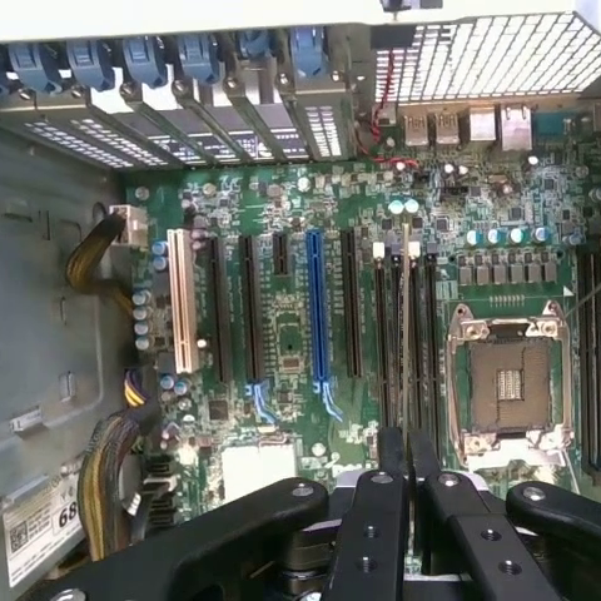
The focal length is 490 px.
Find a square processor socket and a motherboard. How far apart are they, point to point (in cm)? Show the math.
Square processor socket: at (511, 400), depth ≈ 30.4 cm
Motherboard: at (456, 291), depth ≈ 30.2 cm
Offset across the image ≈ 7.6 cm
Depth offset = 30.4 - 30.2 = 0.2 cm
Distance = sqrt(offset across the image^2 + depth offset^2) = sqrt(7.6^2 + 0.2^2) = 7.6 cm
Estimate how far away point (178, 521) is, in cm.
30.8
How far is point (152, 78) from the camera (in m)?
0.183
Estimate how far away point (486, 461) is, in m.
0.301
